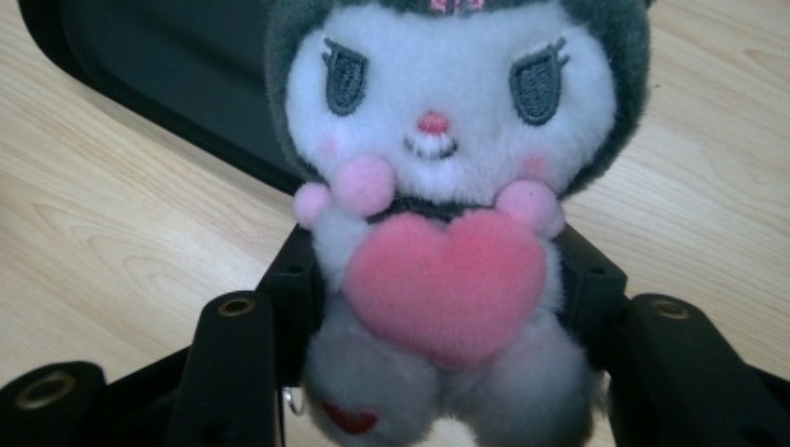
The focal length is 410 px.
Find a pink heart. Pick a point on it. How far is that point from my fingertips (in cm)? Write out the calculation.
Where the fingertips would meet: pixel (426, 246), depth ~ 11.2 cm
Pink heart: pixel (442, 287), depth ~ 6.8 cm
Forward = object depth - fingertip depth = 6.8 - 11.2 = -4.4 cm
Right of the fingertips ~ -0.1 cm
Down from the fingertips ~ 0.4 cm
Straight-line distance = sqrt(forward**2 + right**2 + down**2) = sqrt((-4.4)**2 + (-0.1)**2 + 0.4**2) = 4.4 cm
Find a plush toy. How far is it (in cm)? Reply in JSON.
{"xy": [459, 105], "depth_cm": 7.0}
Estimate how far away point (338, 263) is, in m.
0.08
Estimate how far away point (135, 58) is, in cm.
26.7
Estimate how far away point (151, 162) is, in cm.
26.4
